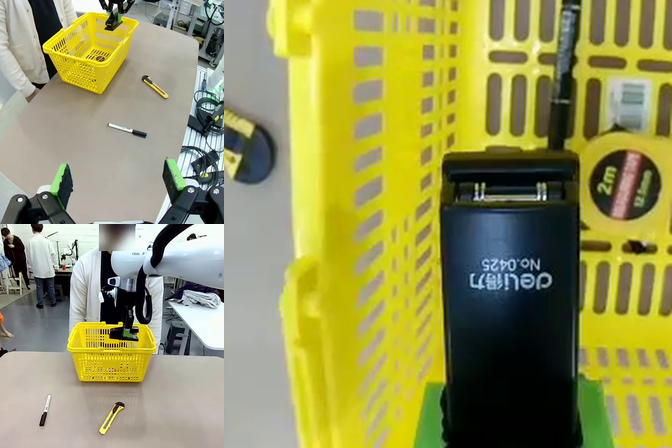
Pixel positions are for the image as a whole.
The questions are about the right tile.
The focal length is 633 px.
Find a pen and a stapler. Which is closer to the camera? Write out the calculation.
Pen: pixel (568, 35), depth ≈ 32.7 cm
Stapler: pixel (507, 368), depth ≈ 11.4 cm
Compare the depths: 11.4 < 32.7
Closer: stapler
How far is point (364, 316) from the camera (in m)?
0.223
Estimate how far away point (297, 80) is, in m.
0.172
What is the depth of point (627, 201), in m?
0.339
